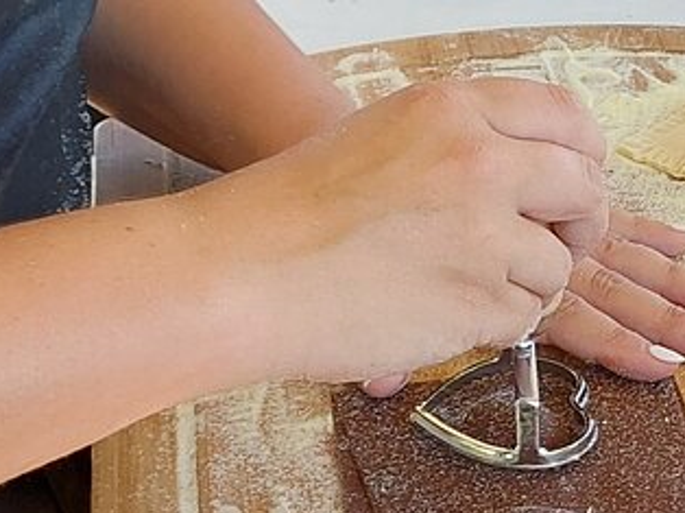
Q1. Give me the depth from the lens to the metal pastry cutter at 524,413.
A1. About 36.4 inches from the camera.

